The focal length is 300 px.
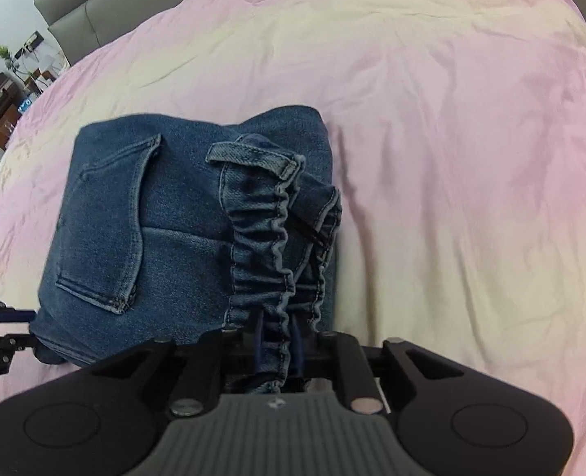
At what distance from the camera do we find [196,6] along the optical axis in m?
0.541

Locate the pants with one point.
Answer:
(167, 225)

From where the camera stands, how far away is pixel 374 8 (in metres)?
0.338

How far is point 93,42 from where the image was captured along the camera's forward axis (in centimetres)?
80.9

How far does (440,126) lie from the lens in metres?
0.229

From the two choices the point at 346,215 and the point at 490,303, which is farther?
the point at 346,215

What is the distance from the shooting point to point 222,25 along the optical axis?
458 millimetres

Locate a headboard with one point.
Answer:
(76, 16)

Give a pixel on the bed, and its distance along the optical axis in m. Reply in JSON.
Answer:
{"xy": [464, 155], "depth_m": 0.209}

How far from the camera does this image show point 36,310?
11.47 inches

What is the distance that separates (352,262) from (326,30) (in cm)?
32.9

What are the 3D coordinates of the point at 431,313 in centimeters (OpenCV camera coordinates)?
(8.7, 4.6, 17.2)

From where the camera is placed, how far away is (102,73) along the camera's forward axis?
1.857 ft

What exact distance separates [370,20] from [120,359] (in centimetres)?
44.8

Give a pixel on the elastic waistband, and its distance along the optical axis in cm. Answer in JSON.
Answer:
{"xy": [261, 233], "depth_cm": 13.0}

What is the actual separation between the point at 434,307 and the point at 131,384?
0.172 m

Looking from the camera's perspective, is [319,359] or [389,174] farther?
[389,174]

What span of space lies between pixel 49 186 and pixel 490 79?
69.2cm

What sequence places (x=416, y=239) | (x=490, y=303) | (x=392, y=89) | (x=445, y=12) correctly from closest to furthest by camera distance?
(x=490, y=303) → (x=416, y=239) → (x=392, y=89) → (x=445, y=12)

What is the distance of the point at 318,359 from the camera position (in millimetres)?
88

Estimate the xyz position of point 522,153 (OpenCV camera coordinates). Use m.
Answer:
(0.192, -0.072, 0.193)
